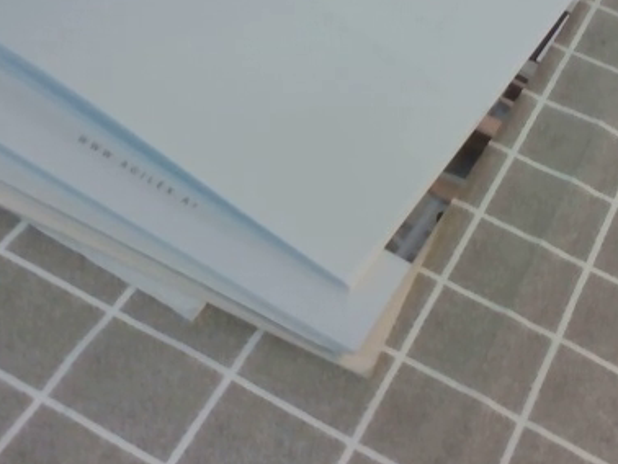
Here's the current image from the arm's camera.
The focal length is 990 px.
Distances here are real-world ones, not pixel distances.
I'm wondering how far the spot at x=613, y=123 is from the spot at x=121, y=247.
about 22.0 cm
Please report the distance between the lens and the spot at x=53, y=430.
about 32.0 cm
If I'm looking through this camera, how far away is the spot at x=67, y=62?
about 38.0 cm
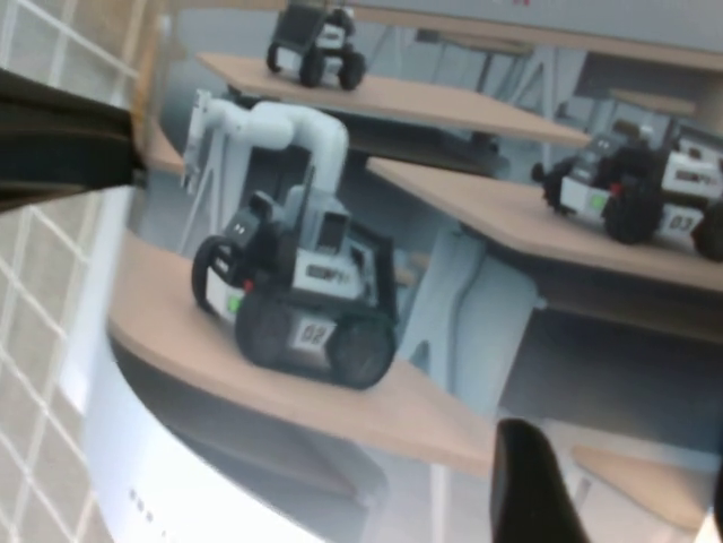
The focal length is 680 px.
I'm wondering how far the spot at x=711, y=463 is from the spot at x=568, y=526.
about 5.4 cm
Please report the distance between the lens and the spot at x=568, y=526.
about 8.2 cm
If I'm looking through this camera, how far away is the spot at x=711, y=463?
about 12.2 cm
